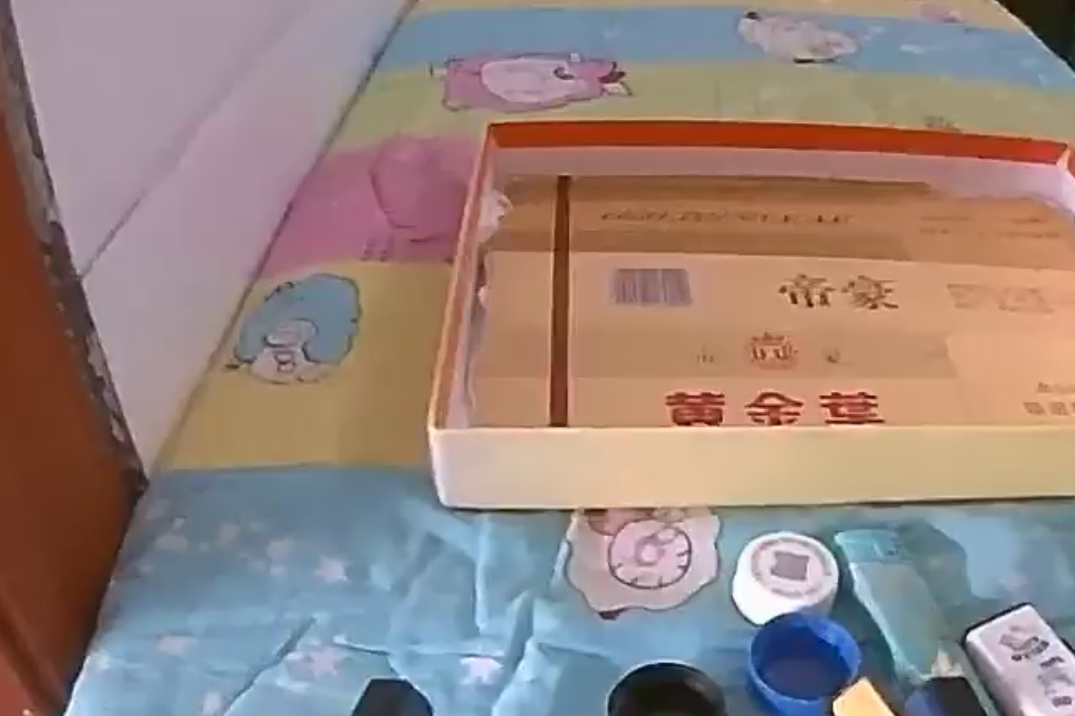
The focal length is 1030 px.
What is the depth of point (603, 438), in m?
0.30
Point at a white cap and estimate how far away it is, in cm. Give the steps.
Position in the image: (782, 574)
Opposite edges: (733, 583), (837, 567)
Size in pixels = sqrt((837 - 733)**2 + (583 - 567)**2) = 105 px
True size ~ 3.1 cm
Depth = focal length * true size / size in pixels = 1030 * 3.1 / 105 = 30.4 cm
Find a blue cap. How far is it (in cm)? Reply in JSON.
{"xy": [800, 656], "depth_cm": 28.1}
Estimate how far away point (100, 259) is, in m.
0.29
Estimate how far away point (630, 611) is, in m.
0.29
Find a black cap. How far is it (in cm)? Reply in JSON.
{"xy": [670, 710], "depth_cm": 26.2}
